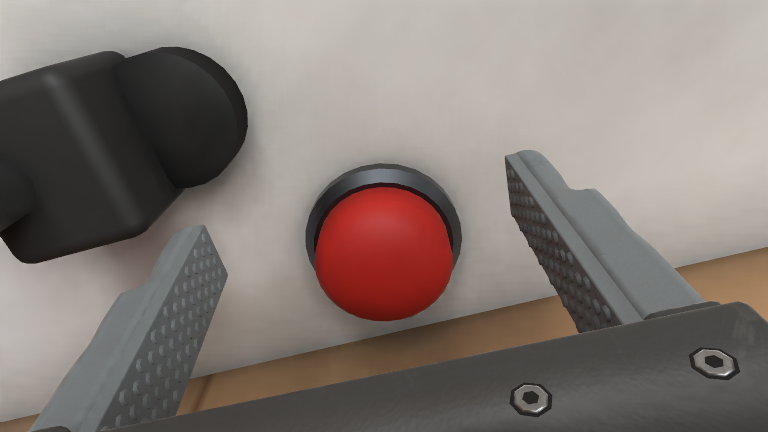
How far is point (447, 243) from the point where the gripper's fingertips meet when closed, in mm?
44

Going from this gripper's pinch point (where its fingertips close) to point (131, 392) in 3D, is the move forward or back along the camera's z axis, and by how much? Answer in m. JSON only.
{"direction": "back", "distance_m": 0.054}

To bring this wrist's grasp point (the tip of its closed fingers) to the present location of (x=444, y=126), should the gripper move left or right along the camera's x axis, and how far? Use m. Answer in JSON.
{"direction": "right", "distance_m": 0.030}

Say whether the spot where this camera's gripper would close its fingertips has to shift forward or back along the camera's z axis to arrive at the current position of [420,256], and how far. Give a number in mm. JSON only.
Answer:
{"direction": "forward", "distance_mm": 24}

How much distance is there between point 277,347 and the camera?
0.767 feet

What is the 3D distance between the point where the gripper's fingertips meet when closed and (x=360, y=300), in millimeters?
43

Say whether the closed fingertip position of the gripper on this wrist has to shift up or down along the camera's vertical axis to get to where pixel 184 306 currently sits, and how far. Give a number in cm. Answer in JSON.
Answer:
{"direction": "down", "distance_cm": 2.2}

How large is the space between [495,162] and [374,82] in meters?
0.056

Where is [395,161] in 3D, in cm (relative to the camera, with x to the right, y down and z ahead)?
(0.4, -2.1, 19.4)

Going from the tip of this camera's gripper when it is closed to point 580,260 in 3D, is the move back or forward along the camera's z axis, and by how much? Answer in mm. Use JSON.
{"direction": "back", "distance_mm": 56}

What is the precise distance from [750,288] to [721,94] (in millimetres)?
76

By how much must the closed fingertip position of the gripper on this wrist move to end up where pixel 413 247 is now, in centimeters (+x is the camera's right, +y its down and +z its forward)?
(1.8, 1.1, 2.2)

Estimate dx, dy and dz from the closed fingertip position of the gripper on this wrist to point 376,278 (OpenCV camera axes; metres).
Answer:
(0.005, 0.022, 0.025)

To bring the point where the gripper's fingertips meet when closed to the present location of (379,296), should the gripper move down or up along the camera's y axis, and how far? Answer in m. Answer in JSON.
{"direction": "down", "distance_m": 0.029}

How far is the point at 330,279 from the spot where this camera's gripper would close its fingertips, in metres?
0.039

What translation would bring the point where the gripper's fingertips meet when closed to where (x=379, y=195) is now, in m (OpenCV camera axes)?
(0.006, -0.008, 0.029)

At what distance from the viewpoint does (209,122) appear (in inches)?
6.70

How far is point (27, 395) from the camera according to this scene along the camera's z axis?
0.807 ft

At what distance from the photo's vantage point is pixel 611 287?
0.089 meters

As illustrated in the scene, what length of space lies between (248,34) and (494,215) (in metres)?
0.117
